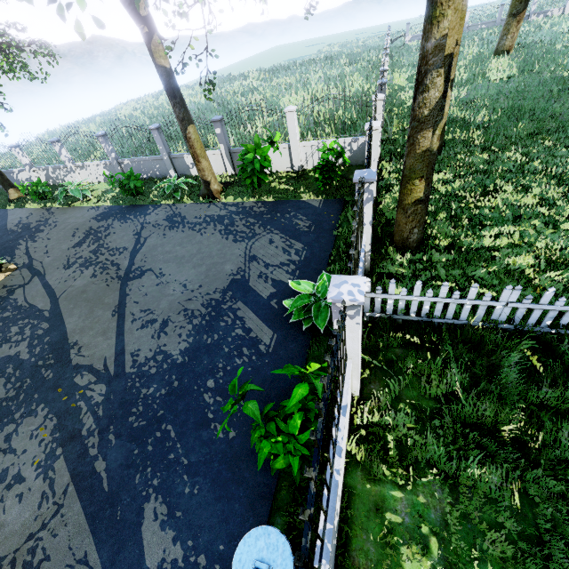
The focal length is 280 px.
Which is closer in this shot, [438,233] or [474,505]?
[474,505]

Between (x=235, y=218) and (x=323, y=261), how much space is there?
4430mm

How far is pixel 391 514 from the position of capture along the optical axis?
387 cm

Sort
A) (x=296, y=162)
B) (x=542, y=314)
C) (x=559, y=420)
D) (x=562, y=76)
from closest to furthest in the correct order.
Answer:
(x=559, y=420), (x=542, y=314), (x=296, y=162), (x=562, y=76)

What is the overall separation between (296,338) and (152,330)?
12.1 ft

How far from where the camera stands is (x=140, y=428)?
529cm

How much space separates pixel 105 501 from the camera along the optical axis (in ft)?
14.8

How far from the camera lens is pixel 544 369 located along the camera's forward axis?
4.91m

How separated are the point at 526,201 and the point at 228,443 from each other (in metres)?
9.57

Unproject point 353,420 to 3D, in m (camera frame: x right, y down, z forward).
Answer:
(1.17, 2.30, 4.82)

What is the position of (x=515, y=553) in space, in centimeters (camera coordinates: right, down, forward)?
(270, 314, 333)

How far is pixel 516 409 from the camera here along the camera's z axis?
4.54m

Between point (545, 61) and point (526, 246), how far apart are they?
19363 mm

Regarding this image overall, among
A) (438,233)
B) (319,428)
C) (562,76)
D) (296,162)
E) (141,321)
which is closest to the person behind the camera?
(319,428)

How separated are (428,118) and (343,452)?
238 inches

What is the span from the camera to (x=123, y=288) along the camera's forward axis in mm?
8617

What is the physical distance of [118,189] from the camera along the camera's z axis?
49.7ft

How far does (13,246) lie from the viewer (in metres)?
12.2

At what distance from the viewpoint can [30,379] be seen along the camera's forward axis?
21.7 ft

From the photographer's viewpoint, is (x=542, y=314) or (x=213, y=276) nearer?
(x=542, y=314)

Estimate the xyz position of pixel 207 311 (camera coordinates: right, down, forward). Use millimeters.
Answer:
(-1966, 693, 7273)

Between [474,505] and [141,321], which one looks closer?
[474,505]

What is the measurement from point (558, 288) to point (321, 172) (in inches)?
293
